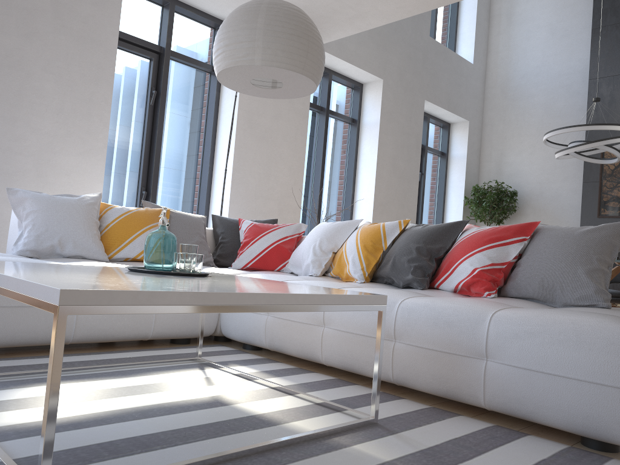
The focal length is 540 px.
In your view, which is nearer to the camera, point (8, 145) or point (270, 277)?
point (270, 277)

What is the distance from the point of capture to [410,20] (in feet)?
24.7

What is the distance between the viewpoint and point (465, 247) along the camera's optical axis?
9.15 ft

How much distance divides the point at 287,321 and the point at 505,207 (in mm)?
6295

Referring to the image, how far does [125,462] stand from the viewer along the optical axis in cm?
132

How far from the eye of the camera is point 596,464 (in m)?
1.59

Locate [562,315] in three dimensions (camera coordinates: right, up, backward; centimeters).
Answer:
(88, -29, -188)

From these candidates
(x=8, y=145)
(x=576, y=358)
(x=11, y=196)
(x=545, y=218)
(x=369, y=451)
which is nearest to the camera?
(x=369, y=451)

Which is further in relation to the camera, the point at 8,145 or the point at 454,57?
the point at 454,57

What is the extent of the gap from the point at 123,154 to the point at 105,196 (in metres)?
0.45

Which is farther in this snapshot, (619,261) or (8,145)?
(619,261)

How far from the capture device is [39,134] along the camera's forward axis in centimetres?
413

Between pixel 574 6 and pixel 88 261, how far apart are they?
8183 millimetres

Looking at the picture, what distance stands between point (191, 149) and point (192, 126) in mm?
244

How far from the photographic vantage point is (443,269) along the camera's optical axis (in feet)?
9.36

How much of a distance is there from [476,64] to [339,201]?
367 cm

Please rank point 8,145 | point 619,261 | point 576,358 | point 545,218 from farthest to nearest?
point 545,218 > point 619,261 > point 8,145 > point 576,358

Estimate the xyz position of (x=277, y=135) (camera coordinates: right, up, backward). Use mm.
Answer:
(-353, 1058, -5844)

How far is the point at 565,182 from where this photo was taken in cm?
802

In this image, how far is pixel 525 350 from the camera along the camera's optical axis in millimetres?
1858

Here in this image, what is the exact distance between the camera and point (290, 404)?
1961mm

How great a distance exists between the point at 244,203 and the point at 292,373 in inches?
128

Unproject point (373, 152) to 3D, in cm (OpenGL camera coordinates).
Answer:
(84, 107, -713)
